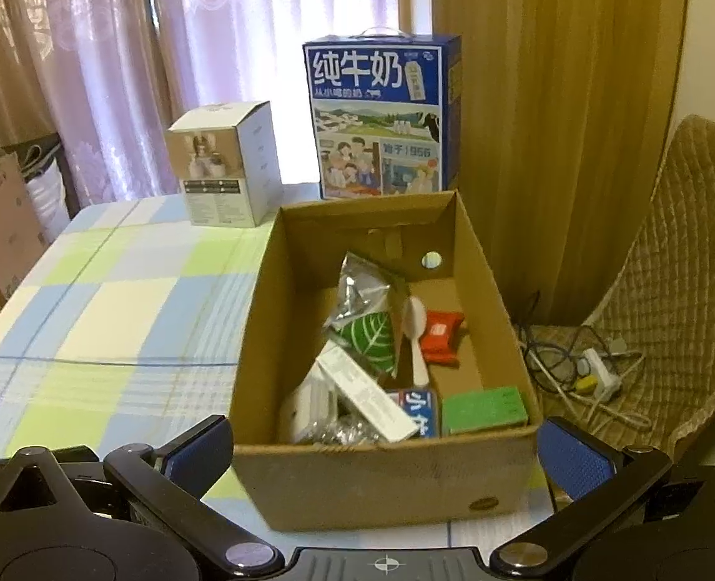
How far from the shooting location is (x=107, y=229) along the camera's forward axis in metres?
0.817

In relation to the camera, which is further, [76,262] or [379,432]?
[76,262]

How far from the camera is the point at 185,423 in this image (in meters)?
0.463

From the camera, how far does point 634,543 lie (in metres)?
0.048

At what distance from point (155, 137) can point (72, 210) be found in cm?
51.4

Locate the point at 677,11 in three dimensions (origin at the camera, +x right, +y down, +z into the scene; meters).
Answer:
(0.593, -0.542, 0.613)

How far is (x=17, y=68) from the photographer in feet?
4.580

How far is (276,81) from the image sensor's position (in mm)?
1513

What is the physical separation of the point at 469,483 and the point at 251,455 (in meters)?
0.154

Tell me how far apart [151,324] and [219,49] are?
4.120 feet

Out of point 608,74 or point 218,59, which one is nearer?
point 608,74

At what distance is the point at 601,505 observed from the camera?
60 mm

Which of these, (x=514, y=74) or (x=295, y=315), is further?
(x=514, y=74)

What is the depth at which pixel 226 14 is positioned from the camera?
1.385m

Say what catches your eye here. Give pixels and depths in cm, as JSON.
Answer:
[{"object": "small white box", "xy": [225, 163], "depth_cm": 69.1}, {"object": "silver foil bag", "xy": [363, 288], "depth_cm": 50.7}, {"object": "blue milk carton", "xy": [380, 120], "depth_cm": 67.5}, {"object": "long white box", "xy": [375, 393], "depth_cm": 38.5}, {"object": "white spoon", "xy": [416, 337], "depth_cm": 51.4}, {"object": "green box", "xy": [485, 411], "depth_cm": 30.3}]

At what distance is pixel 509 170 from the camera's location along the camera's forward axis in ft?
2.794

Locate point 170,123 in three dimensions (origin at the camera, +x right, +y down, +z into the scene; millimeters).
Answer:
(-703, -624, 1570)

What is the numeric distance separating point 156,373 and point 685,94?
1.017 meters
